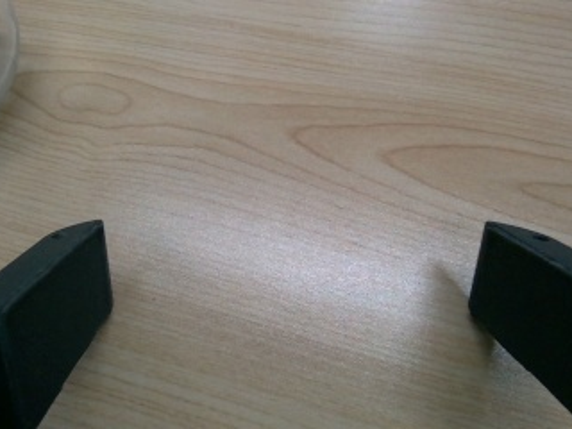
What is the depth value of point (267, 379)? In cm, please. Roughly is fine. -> 9 cm.
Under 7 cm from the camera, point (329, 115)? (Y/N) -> N.
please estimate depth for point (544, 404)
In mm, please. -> 93 mm.
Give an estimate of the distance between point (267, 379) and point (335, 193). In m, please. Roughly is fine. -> 0.05 m.
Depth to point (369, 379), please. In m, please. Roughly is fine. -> 0.09 m.
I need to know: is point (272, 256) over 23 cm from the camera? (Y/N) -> N.
